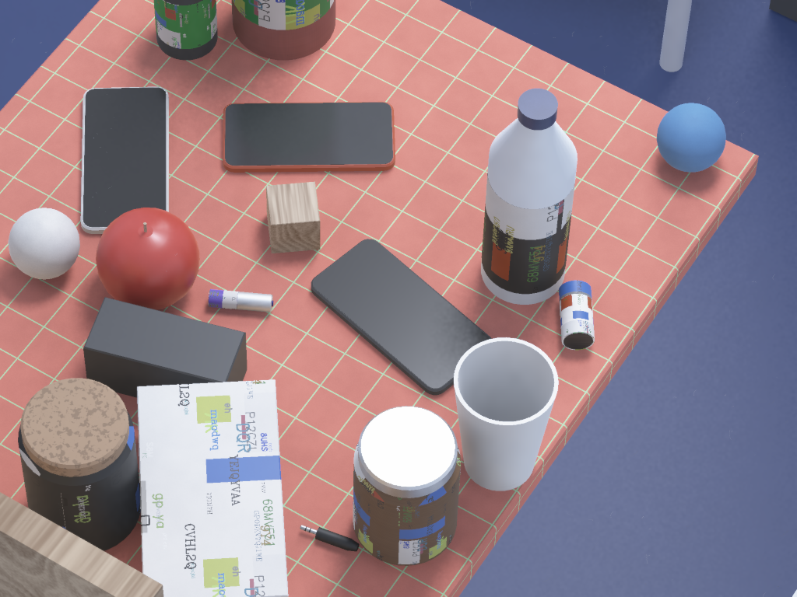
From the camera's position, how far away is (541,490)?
339.2 centimetres

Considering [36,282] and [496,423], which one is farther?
[36,282]

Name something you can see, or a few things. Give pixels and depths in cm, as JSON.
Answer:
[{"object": "cup", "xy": [505, 396], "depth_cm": 234.8}, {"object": "plug", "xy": [333, 538], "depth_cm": 231.7}]

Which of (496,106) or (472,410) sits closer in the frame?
(472,410)

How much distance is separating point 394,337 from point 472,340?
0.061m

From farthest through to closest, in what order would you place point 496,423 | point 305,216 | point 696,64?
point 696,64 → point 305,216 → point 496,423

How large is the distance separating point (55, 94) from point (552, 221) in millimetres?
465

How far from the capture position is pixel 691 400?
3463 millimetres

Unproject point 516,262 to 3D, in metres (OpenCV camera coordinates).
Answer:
(0.092, -0.028, 2.407)

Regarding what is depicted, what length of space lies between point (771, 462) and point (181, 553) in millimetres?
1308

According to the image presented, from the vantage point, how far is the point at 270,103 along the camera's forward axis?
8.381 feet

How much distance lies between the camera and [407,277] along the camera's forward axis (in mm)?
2457

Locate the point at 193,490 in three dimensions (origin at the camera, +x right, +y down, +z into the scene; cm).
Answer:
(-15.2, 14.2, 227.4)

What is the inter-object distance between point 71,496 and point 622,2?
5.631 ft

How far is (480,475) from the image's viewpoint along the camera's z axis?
92.13 inches

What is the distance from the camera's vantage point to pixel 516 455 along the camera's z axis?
7.558 feet

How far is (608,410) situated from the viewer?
345.4 centimetres

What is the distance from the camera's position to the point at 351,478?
2359mm
